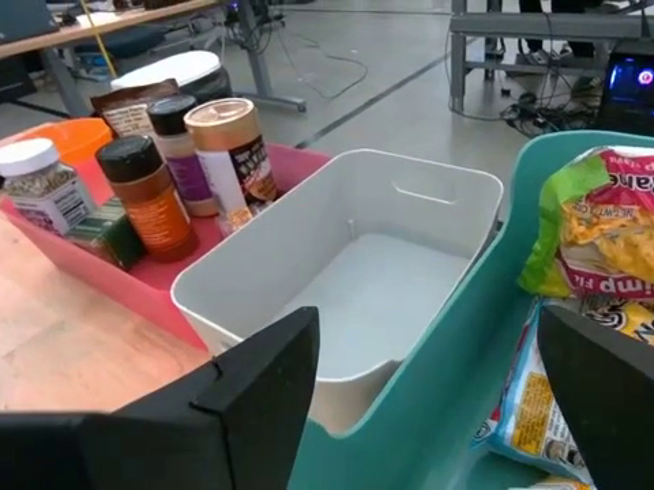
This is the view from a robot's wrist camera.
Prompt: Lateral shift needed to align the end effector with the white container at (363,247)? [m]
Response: left 0.030 metres

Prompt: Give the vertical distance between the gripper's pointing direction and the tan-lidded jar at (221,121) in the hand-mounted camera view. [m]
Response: up 0.027 metres

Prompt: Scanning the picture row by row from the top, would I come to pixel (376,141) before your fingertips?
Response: yes

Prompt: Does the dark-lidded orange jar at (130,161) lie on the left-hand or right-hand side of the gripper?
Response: left

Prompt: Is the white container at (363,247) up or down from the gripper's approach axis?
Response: down

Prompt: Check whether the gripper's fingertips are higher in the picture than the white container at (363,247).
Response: no

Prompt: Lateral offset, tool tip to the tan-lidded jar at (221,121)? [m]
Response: left 0.143 metres

